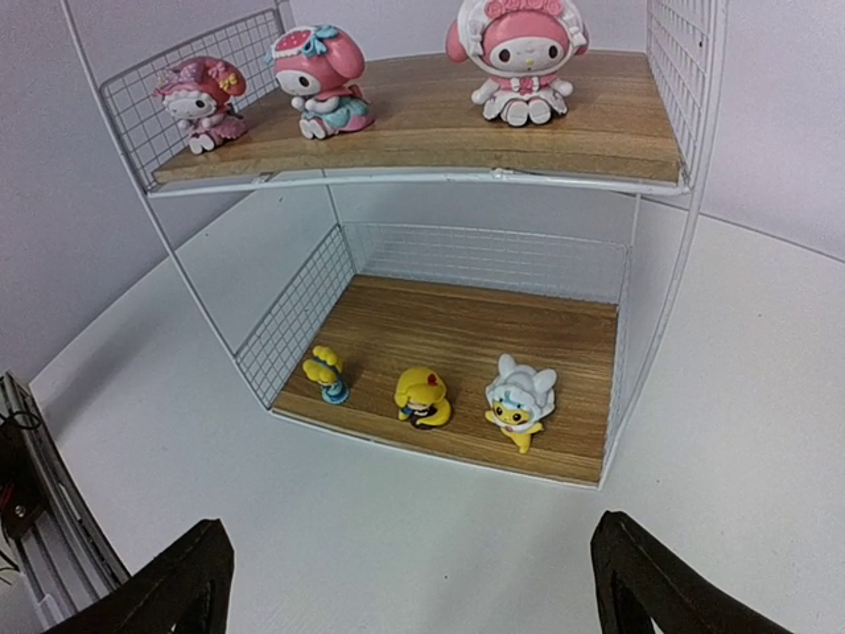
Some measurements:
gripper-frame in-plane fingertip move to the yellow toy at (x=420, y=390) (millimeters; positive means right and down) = (8, 102)
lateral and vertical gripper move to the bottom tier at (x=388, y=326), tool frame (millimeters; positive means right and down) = (-19, 119)
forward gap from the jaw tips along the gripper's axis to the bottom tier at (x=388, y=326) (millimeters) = 338
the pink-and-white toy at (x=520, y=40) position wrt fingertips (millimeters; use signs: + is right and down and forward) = (42, -117, 116)
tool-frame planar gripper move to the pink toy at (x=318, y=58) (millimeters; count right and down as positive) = (-39, -112)
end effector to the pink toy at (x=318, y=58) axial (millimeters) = 144
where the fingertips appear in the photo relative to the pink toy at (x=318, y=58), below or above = below
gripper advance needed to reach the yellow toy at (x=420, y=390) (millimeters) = 206
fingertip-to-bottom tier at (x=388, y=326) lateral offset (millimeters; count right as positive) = -19
